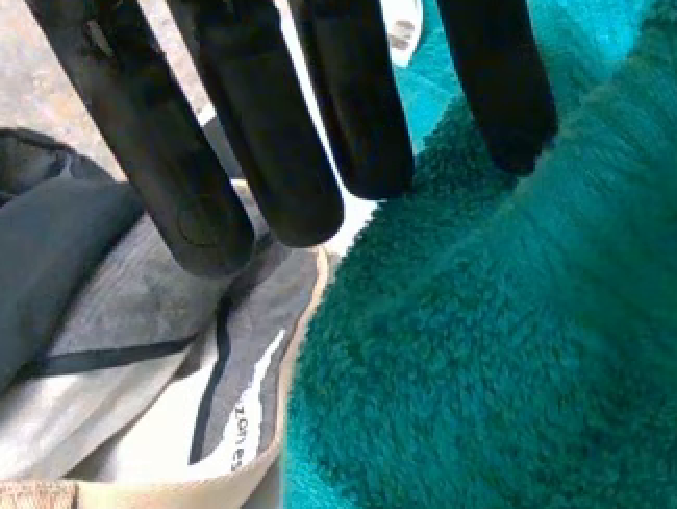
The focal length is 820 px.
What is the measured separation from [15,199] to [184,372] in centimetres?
7.1

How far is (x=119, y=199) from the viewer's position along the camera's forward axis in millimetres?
232

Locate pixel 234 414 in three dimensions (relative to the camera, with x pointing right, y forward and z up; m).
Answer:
(-0.025, 0.200, -0.039)

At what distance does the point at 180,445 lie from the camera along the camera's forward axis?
0.219 m

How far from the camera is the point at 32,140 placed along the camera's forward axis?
311 millimetres

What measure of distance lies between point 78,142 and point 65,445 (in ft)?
1.264

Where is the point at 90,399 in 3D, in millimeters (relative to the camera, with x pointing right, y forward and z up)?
(-64, 221, -38)

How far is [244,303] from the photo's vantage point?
0.240 metres

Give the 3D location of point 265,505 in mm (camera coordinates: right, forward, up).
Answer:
(-15, 174, -53)

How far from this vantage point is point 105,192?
23.3 cm

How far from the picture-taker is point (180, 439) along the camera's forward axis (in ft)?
0.725

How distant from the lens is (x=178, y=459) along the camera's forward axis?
21.4 centimetres

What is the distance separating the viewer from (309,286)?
0.712ft

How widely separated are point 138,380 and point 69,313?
2.6 cm

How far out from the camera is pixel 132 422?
23.8cm
